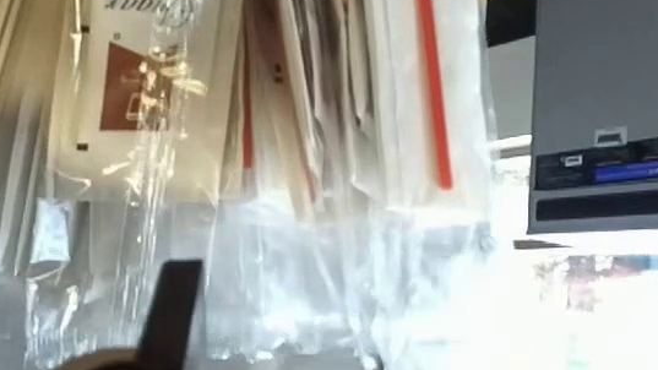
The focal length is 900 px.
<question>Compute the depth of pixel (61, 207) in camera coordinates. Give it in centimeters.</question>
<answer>26 cm, roughly.</answer>
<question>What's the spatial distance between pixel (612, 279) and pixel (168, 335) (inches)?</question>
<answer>That's roughly 105 in.</answer>
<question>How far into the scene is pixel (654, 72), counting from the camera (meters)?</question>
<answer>2.44 m or so.</answer>
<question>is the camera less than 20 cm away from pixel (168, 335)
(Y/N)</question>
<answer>Y</answer>
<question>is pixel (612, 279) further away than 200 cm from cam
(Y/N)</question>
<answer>Y</answer>
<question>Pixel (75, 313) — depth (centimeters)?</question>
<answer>I'd estimate 28 cm.</answer>
